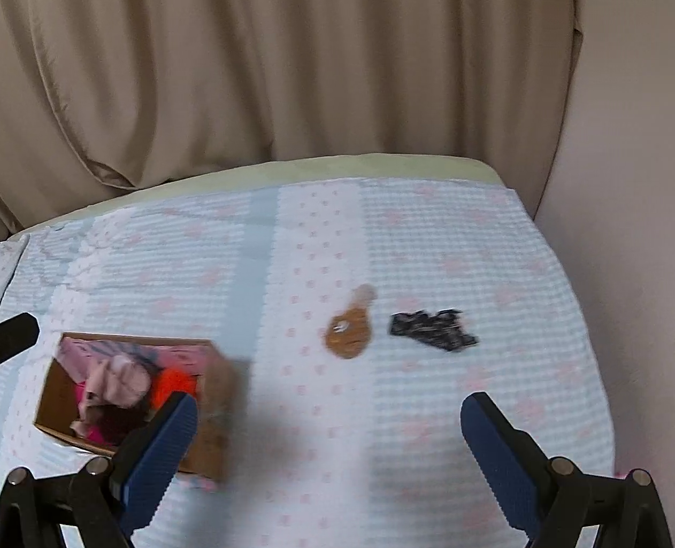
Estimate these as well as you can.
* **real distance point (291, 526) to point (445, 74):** 956 mm
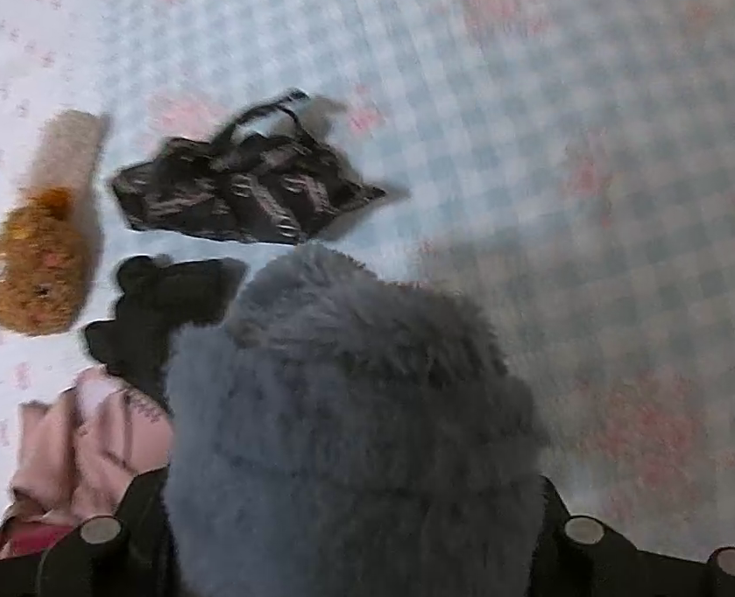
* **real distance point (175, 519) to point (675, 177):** 195 mm
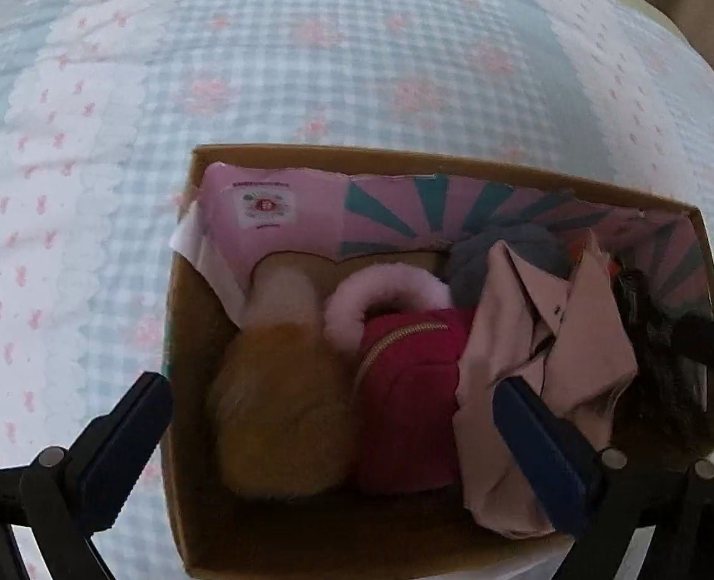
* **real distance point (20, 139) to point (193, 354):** 298 mm
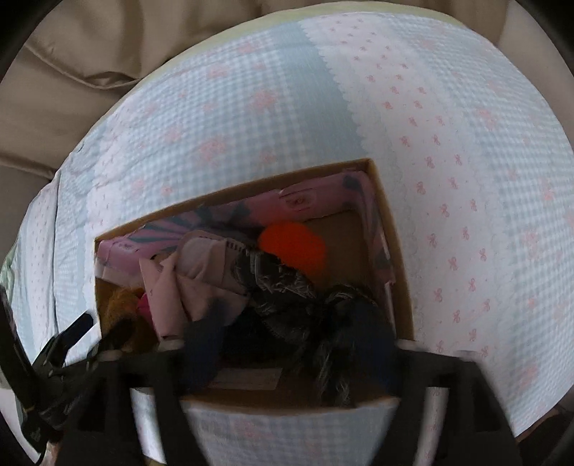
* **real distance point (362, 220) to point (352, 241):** 25 mm
